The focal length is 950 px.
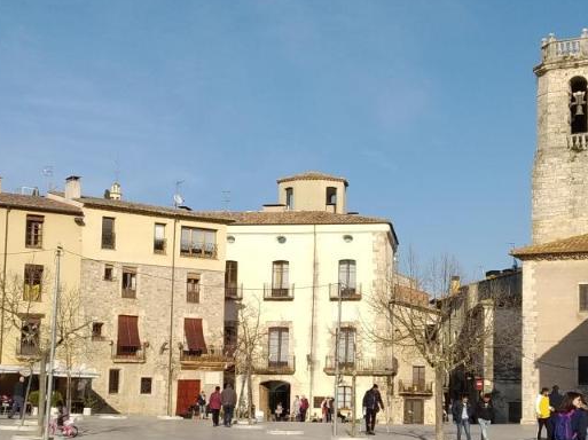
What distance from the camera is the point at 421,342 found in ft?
91.0

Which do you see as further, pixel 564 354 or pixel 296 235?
pixel 296 235

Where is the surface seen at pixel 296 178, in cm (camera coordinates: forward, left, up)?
(6320, -18, 269)

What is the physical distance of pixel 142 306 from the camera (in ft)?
165

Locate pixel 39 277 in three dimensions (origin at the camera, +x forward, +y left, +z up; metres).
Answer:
(48.11, 12.82, -2.98)

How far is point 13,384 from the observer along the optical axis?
47.9 metres

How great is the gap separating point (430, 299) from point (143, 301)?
63.8 feet

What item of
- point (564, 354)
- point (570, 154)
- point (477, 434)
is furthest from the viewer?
point (570, 154)

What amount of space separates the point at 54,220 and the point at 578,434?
41033mm

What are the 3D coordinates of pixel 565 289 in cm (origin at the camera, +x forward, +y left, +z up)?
(4337, -1258, -323)

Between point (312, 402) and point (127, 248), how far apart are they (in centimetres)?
1320

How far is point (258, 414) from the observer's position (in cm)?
4867

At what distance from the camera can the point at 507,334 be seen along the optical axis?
60.9 m

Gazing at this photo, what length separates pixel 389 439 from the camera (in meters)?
29.7

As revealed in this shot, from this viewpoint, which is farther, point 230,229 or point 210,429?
point 230,229

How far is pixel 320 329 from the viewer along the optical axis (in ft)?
173

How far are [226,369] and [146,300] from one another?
5797 mm

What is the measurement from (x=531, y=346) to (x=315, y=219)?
52.5 feet

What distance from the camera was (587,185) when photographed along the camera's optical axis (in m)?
50.1

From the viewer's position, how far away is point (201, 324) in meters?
51.5

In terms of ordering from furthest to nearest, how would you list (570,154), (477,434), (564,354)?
(570,154) > (564,354) > (477,434)

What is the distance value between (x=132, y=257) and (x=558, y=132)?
78.8 feet

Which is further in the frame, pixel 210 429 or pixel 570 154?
pixel 570 154
